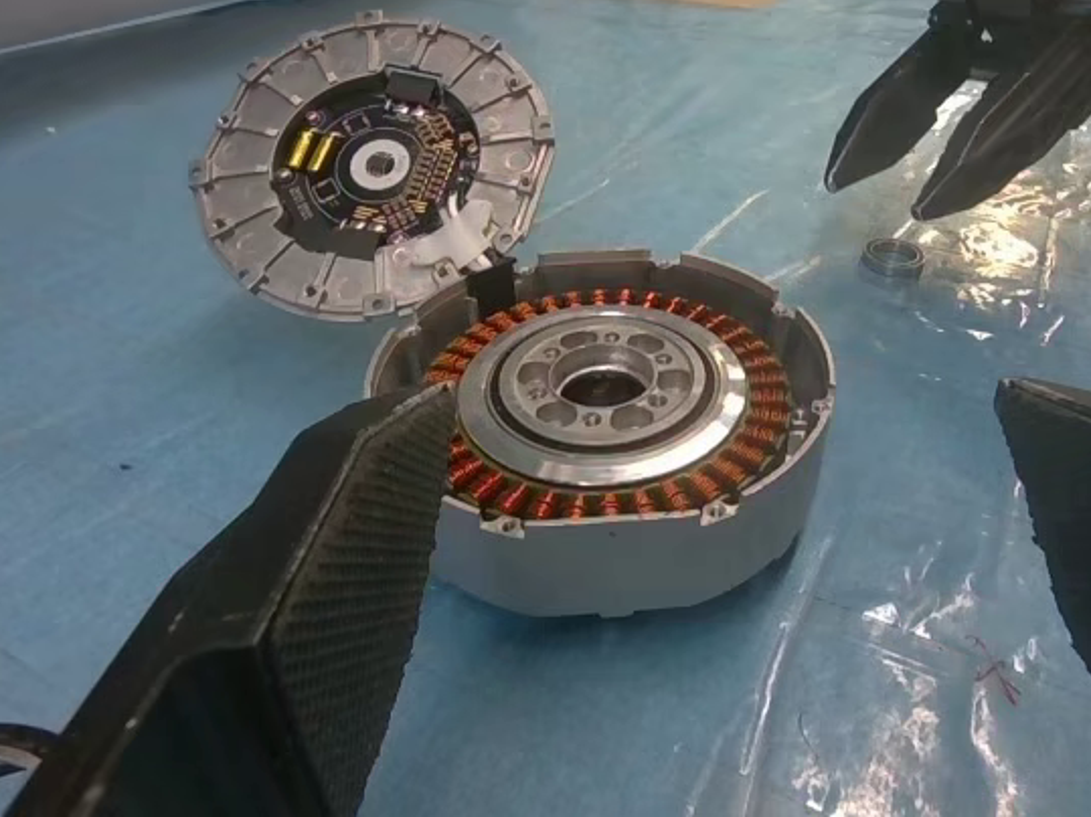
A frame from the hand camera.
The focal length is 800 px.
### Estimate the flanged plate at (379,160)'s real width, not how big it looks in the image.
0.091 metres

